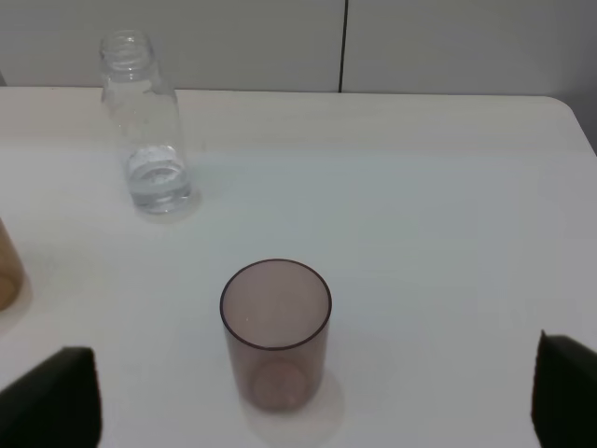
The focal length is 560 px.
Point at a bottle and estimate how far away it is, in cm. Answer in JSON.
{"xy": [140, 102], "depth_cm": 42.6}
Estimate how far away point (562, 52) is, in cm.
63.1
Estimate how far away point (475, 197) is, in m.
0.541
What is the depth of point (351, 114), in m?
0.641
